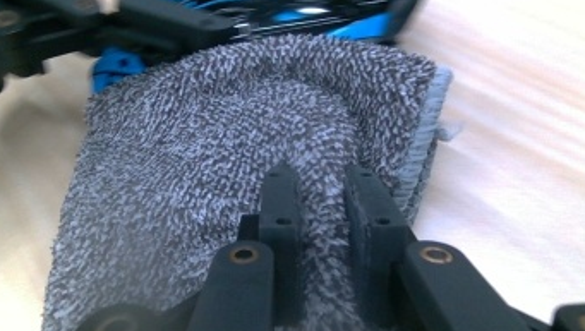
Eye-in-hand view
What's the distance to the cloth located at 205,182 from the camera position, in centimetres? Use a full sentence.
The cloth located at 205,182 appears at a camera distance of 9.4 centimetres.
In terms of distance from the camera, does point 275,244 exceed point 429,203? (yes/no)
No
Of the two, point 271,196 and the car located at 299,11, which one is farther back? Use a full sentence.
Between point 271,196 and the car located at 299,11, the more distant from the lens is the car located at 299,11.
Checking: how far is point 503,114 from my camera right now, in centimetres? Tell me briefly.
The camera is separated from point 503,114 by 13.7 centimetres.
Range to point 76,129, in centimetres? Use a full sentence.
The distance from the camera to point 76,129 comes out to 18.8 centimetres.
